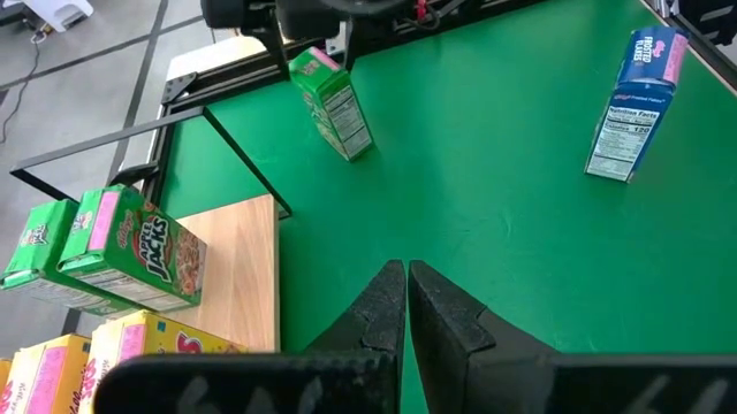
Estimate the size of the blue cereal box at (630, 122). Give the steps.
Actual span ≈ 13.7 cm
Edges: (610, 177), (666, 28)
Apparent span = √((666 − 610)² + (177 − 28)²) = 159 px
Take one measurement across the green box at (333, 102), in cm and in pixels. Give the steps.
Actual span ≈ 13.5 cm
Edges: (306, 51), (361, 153)
Apparent span = √((361 − 306)² + (153 − 51)²) = 116 px
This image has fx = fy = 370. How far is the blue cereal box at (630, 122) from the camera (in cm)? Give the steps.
Depth = focal length × actual span ÷ apparent span = 370 × 13.7 ÷ 159 = 31.9 cm
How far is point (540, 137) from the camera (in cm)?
43.2
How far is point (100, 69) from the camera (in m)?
2.565
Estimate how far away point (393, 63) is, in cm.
56.0
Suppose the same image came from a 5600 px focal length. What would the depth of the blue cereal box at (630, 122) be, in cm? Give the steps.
Depth = focal length × actual span ÷ apparent span = 5600 × 13.7 ÷ 159 = 482.5 cm
